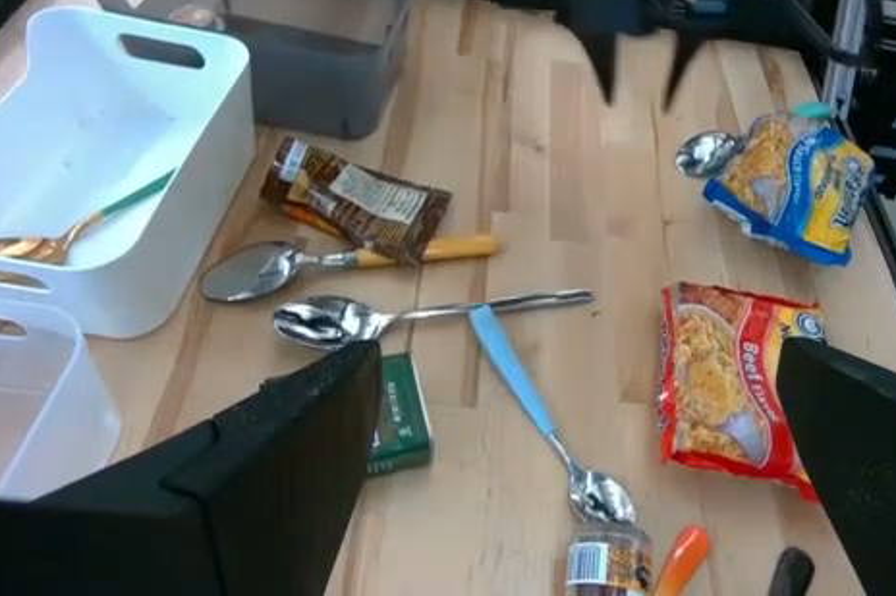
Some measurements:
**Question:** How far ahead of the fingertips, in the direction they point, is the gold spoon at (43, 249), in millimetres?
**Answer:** 254 millimetres

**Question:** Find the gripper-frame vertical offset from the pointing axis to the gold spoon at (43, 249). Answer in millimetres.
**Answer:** down 69 millimetres

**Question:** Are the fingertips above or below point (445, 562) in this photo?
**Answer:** above

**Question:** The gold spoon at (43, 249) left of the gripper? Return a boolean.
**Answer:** true

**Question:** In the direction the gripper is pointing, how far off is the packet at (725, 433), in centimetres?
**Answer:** 19.6 centimetres

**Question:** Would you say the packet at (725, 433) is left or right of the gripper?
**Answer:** right

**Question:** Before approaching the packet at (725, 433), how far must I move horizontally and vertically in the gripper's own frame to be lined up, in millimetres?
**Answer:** right 99 millimetres / down 157 millimetres

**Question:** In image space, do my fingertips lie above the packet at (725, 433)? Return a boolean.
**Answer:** true

